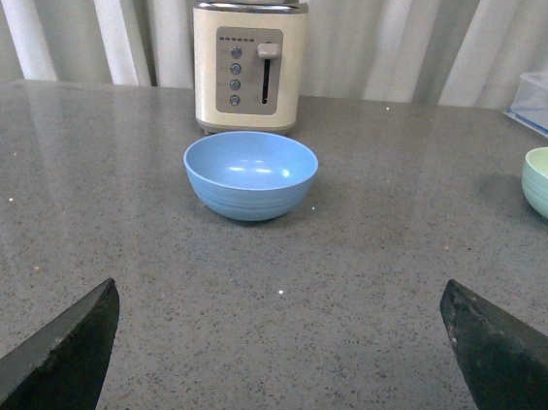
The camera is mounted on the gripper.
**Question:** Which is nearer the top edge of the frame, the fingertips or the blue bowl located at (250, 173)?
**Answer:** The blue bowl located at (250, 173).

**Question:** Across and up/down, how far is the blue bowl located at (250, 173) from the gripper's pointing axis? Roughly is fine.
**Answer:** Right 4 millimeters, then down 121 millimeters.

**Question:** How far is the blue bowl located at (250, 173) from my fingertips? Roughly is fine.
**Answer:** Roughly 362 millimeters.

